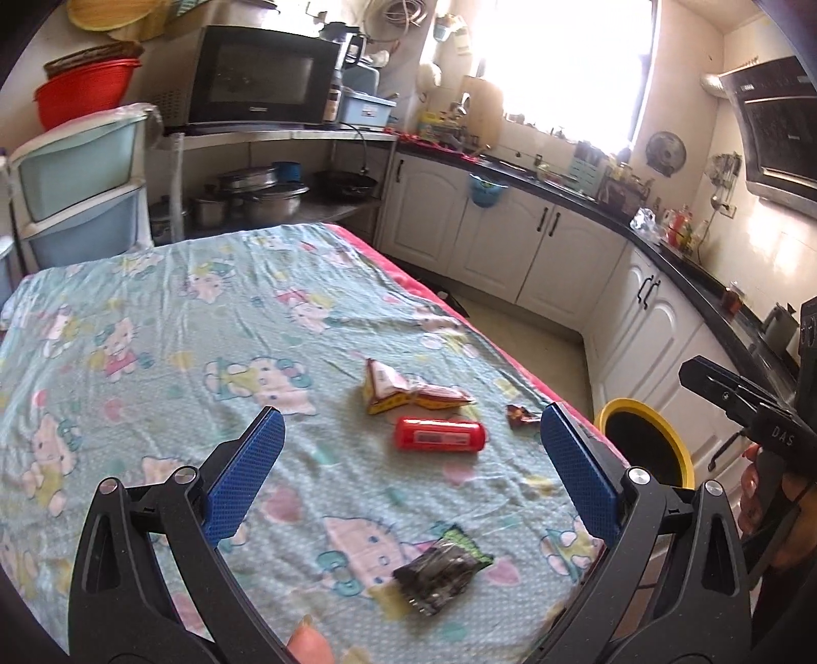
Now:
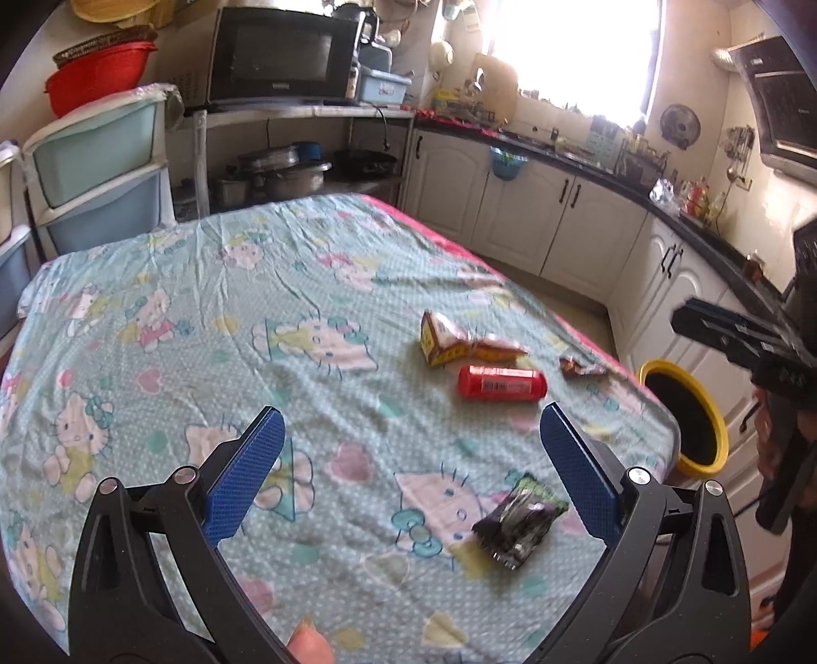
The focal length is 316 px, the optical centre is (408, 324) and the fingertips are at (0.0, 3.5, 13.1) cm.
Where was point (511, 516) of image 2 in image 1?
[429, 567]
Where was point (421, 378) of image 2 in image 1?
[359, 425]
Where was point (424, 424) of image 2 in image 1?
[355, 472]
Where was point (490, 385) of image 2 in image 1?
[425, 437]
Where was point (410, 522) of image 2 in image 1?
[334, 563]
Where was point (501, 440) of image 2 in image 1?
[432, 491]
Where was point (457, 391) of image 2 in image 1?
[393, 440]
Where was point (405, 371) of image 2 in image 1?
[344, 417]
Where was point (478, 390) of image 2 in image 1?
[412, 442]
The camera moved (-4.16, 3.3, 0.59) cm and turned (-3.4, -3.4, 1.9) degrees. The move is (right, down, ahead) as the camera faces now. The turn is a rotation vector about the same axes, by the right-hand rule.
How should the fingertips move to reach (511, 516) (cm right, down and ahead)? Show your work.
Same point in image 1: (429, 567)
Lens distortion: too large to triangulate
Estimated depth: about 19.1 cm
Right of the camera: about 7.5 cm
Down from the camera: about 14.1 cm
Offset = (right, down, depth) - fingertips = (7.5, 14.1, 19.1) - (0.0, 3.5, 13.1) = (7.5, 10.6, 6.0) cm
If I closed now, would that point be between the fingertips? no
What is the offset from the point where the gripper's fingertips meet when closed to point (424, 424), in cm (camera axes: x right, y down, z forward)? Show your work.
Same point in image 1: (355, 472)
Lens distortion: too large to triangulate
Estimated depth: about 26.8 cm
Right of the camera: about 1.4 cm
Down from the camera: about 8.7 cm
Offset = (right, down, depth) - fingertips = (1.4, 8.7, 26.8) - (0.0, 3.5, 13.1) = (1.4, 5.2, 13.7) cm
If I closed now, would that point be between the fingertips? no
